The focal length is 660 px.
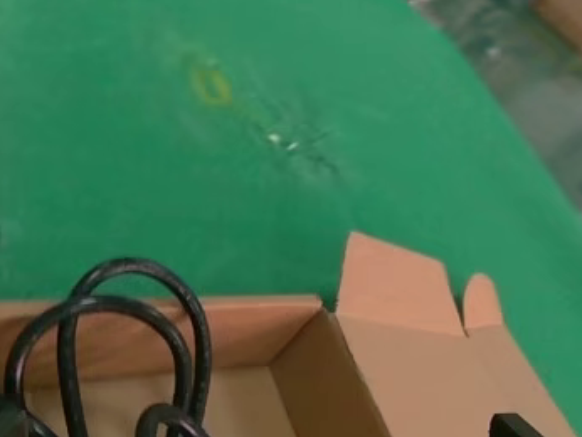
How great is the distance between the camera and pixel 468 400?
405mm

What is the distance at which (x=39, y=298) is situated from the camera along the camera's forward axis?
0.981 ft

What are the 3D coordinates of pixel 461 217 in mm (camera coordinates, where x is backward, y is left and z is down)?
(-581, -142, -2)

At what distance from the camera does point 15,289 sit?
0.29 metres

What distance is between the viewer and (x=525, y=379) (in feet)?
1.58

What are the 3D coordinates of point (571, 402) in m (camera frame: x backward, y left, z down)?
(-0.501, -0.194, 0.128)

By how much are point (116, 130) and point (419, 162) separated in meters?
0.30

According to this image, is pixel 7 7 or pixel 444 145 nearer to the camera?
pixel 7 7

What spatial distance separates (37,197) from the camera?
1.097 ft

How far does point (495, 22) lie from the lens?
13.060ft

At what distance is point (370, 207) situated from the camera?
1.680 ft

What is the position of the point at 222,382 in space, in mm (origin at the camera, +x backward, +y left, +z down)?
(-332, 34, 80)

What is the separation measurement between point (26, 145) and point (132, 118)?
0.08 m

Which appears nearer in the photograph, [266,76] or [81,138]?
[81,138]

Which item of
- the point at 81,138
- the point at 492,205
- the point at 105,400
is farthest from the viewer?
the point at 492,205

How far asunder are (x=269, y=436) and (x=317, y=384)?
0.111 feet

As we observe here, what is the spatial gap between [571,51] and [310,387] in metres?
4.53

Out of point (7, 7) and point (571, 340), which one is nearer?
point (7, 7)

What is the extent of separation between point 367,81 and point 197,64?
0.21 metres

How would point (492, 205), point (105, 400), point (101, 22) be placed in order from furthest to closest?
point (492, 205), point (101, 22), point (105, 400)

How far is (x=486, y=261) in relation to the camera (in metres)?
0.56

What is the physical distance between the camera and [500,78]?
340.4 cm

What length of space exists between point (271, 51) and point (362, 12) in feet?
0.72
